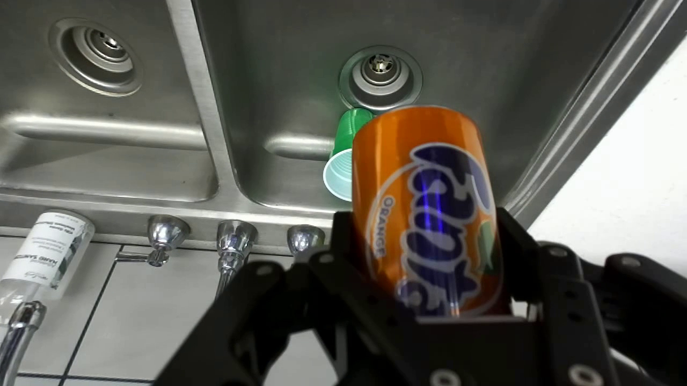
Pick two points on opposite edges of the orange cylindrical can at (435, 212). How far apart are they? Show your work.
Real size ~ 5.1 cm
Endpoints: (354, 224), (494, 205)
Size in pixels = sqrt((494 - 354)**2 + (224 - 205)**2) = 141 px
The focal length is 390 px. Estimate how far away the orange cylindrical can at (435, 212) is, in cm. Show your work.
Distance from the camera = focal length * real size / size in pixels = 390 * 5.1 / 141 = 14.1 cm
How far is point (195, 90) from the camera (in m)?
0.39
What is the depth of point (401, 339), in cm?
8.0
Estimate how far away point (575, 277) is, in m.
0.10
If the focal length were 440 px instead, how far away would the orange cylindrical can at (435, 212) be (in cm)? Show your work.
Distance from the camera = focal length * real size / size in pixels = 440 * 5.1 / 141 = 15.9 cm
